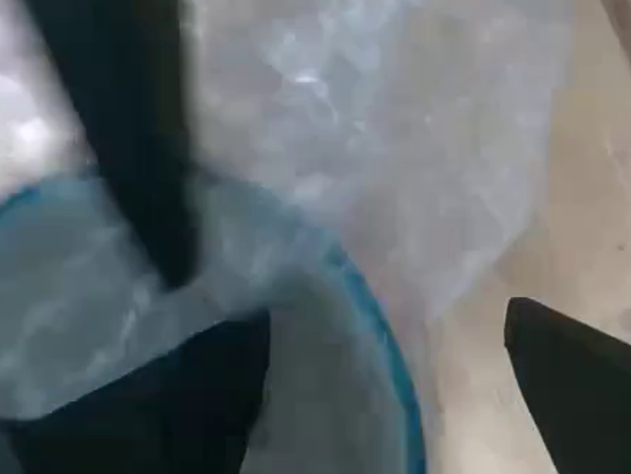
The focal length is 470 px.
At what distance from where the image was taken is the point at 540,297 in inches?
5.81

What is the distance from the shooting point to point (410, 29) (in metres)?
0.159

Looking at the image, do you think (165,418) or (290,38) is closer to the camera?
(165,418)

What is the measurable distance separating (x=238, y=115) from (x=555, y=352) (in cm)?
12.8

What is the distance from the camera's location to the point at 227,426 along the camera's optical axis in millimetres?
79

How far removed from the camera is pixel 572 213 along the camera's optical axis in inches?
5.76

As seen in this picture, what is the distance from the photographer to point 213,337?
0.083 meters

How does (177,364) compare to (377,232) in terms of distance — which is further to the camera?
(377,232)

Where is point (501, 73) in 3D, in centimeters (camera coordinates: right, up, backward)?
(6.2, 5.5, -15.2)

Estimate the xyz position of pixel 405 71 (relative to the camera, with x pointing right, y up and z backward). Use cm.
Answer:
(3.1, 5.7, -15.9)

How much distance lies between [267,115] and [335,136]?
0.084 feet

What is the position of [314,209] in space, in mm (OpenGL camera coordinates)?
(0, 9, -162)

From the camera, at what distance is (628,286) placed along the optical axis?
0.142m

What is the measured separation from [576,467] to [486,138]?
0.105 m

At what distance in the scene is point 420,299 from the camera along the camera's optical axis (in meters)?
0.155

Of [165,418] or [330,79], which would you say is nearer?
[165,418]

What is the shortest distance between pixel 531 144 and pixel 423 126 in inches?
1.41

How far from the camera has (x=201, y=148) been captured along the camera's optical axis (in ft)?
0.556

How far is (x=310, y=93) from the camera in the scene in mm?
164

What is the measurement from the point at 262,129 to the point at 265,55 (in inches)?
1.05

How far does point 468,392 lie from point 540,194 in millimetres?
69
